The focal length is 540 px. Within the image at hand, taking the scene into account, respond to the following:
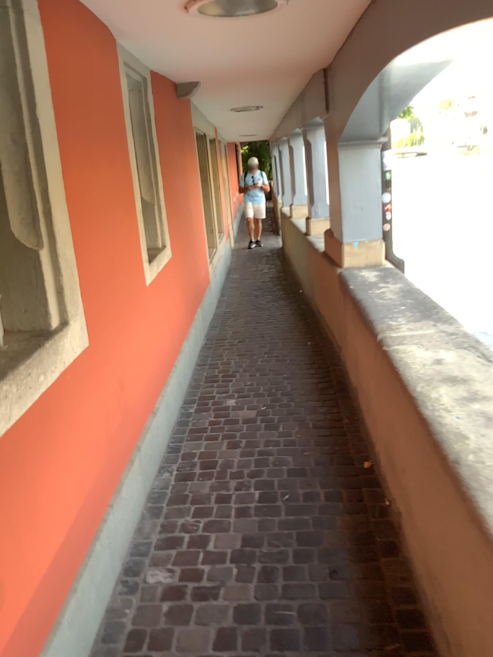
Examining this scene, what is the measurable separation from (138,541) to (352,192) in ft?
9.11

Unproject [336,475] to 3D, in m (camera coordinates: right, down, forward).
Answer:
(0.42, 0.71, 2.58)

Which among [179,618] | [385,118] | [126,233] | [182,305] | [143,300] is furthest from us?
[182,305]

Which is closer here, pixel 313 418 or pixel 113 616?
pixel 113 616

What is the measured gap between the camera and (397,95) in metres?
2.54

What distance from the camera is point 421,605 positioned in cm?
178

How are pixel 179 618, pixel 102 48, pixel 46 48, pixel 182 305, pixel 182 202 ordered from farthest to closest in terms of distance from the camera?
pixel 182 202
pixel 182 305
pixel 102 48
pixel 179 618
pixel 46 48

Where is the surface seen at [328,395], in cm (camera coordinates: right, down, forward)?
(52, 44, 349)

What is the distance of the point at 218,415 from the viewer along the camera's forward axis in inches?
130

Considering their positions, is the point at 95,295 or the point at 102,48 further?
the point at 102,48

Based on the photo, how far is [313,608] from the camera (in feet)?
5.94

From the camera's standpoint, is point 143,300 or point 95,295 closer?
point 95,295

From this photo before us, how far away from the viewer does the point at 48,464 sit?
1555mm

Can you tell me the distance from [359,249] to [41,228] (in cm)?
276

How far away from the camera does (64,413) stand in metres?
1.70

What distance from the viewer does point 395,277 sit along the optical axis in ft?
11.2

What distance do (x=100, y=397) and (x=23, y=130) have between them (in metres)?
0.96

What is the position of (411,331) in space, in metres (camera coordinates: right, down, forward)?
(0.74, 0.02, 2.45)

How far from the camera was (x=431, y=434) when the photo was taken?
1.60 metres

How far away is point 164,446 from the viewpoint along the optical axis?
2.86m

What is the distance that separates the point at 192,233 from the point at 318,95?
4.95ft

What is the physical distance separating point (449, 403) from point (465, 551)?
538 millimetres

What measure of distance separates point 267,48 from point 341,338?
6.21 feet
